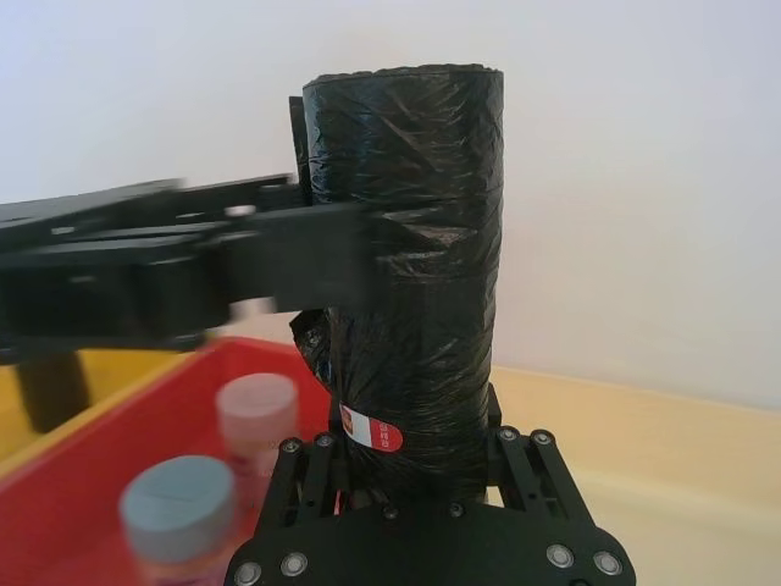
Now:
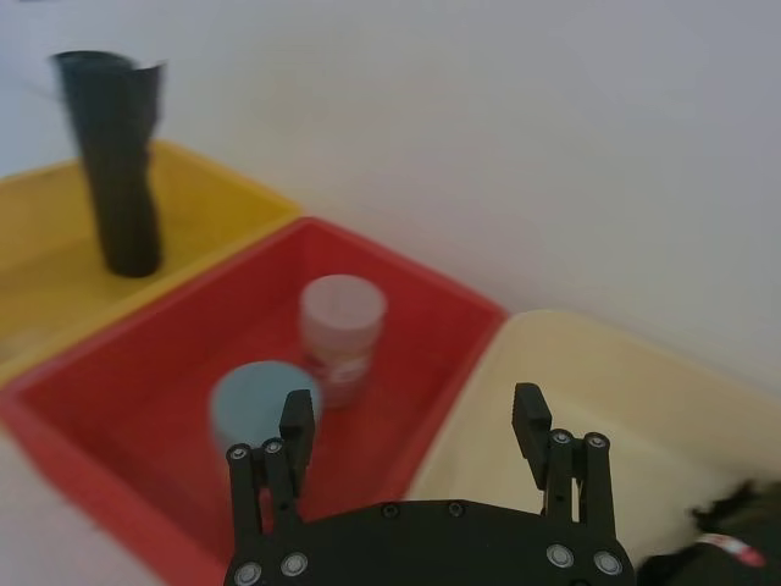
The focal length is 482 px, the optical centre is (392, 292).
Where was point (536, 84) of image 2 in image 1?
hidden
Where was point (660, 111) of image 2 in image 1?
[554, 177]
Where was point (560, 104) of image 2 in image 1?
hidden
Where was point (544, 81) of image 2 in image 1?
hidden
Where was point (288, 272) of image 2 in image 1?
hidden
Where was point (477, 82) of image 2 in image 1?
hidden
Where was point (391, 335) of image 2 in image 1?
hidden
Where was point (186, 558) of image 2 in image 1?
out of view
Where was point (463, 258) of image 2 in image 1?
hidden
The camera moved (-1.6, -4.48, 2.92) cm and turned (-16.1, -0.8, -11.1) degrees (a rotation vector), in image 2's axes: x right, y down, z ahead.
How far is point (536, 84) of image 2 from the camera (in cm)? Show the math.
Same point in image 1: hidden, so can't triangulate
Depth: about 32.5 cm
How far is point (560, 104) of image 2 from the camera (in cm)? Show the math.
Same point in image 1: hidden, so can't triangulate
Depth: about 32.3 cm
